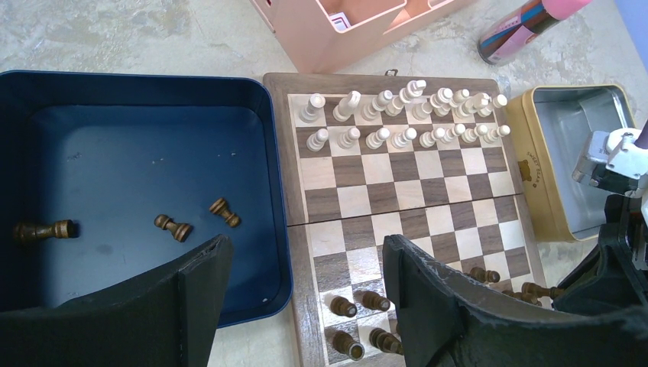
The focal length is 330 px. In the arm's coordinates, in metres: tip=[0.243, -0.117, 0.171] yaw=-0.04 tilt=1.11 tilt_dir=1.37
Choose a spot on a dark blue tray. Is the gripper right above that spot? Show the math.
Dark blue tray: at (129, 147)
Where the gripper would land: (263, 257)
Gap right in the image ~ -0.118 m
Gap up in the image ~ 0.086 m
Image right, in the arm's axes = (cos(yaw), sin(yaw)) = (cos(-0.04), sin(-0.04)) = (0.999, -0.040)
Image up, in the arm's axes = (-sin(yaw), cos(yaw)) = (0.040, 0.999)
Move = gap right * image right + gap up * image up = -0.118 * (0.999, -0.040) + 0.086 * (0.040, 0.999) = (-0.114, 0.091) m
Goal = tip + move = (0.243, -0.117) + (-0.114, 0.091) = (0.129, -0.026) m
Distance to move = sqrt((-0.114)**2 + 0.091**2) = 0.146 m
Lined up (within 0.02 m)? 0.146 >= 0.02, so no
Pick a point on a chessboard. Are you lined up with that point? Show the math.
Chessboard: at (437, 194)
Where the gripper would land: (263, 257)
Gap right in the image ~ 0.171 m
Gap up in the image ~ 0.065 m
Image right, in the arm's axes = (cos(yaw), sin(yaw)) = (cos(-0.04), sin(-0.04)) = (0.999, -0.040)
Image up, in the arm's axes = (-sin(yaw), cos(yaw)) = (0.040, 0.999)
Move = gap right * image right + gap up * image up = 0.171 * (0.999, -0.040) + 0.065 * (0.040, 0.999) = (0.173, 0.058) m
Goal = tip + move = (0.243, -0.117) + (0.173, 0.058) = (0.416, -0.059) m
Distance to move = sqrt(0.173**2 + 0.058**2) = 0.182 m
Lined up (within 0.02 m)? 0.182 >= 0.02, so no
